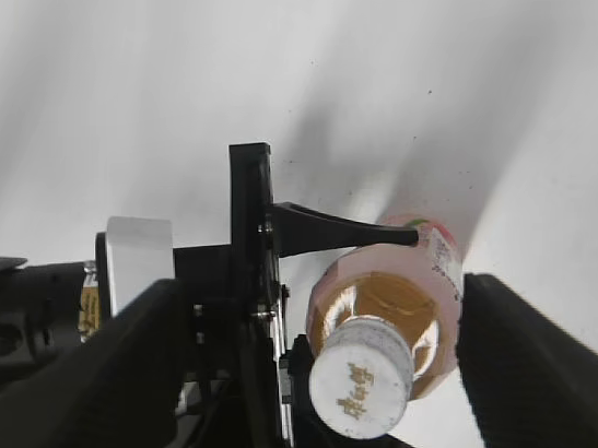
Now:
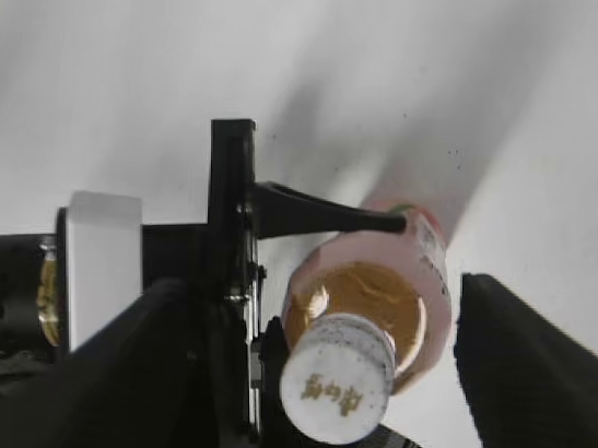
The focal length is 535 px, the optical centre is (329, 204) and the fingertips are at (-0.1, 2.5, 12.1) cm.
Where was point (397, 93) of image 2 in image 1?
[407, 116]
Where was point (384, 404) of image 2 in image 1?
[404, 403]
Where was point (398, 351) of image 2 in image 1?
[416, 356]
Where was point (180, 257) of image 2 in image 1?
[207, 276]
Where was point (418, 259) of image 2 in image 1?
[430, 268]
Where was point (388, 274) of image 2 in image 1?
[403, 283]
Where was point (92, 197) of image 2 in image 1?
[126, 221]
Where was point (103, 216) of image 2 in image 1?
[140, 240]
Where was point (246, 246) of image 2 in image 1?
[268, 265]
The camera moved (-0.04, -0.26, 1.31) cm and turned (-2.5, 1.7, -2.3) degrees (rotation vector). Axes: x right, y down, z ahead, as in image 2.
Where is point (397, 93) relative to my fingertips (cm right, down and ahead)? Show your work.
Same point in image 1: (407, 116)
Lens distortion: small
Corrected for the turn = (407, 116) rotated by (2.5, -1.7, 2.3) degrees = (395, 95)
Shift in x = 395 − 397 = -2 px, too small to triangulate
Depth by eye ≈ 34.5 cm
Right of the camera = (x − centre x) × depth ÷ focal length = (397 − 329) × 34.5 ÷ 535 = 4.4 cm
Down from the camera = (y − centre y) × depth ÷ focal length = (93 − 204) × 34.5 ÷ 535 = -7.2 cm
Offset = (right, down, depth) − fingertips = (4.4, -7.2, 34.5) − (-0.1, 2.5, 12.1) = (4.5, -9.7, 22.4) cm
Is that point where the fingertips would close? no
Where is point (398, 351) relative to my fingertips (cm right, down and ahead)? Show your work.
Same point in image 1: (416, 356)
Lens distortion: small
Corrected for the turn = (416, 356) rotated by (2.5, -1.7, 2.3) degrees = (393, 333)
Shift in y = 333 − 351 = -18 px
Pixels from centre = 333 − 204 = 129 px
Depth = (focal length × move down − pixels from centre × move ahead) ÷ shift = (535 × (-0.26) − 129 × 1.31) ÷ (-18) = (-139.1 − 168.99) ÷ (-18) = -308.09 ÷ (-18) = 17.1 cm
Right of the camera = (x − centre x) × depth ÷ focal length = (398 − 329) × 17.1 ÷ 535 = 2.2 cm
Down from the camera = (y − centre y) × depth ÷ focal length = (351 − 204) × 17.1 ÷ 535 = 4.7 cm
Offset = (right, down, depth) − fingertips = (2.2, 4.7, 17.1) − (-0.1, 2.5, 12.1) = (2.3, 2.2, 5.0) cm
Is that point where the fingertips would close? no
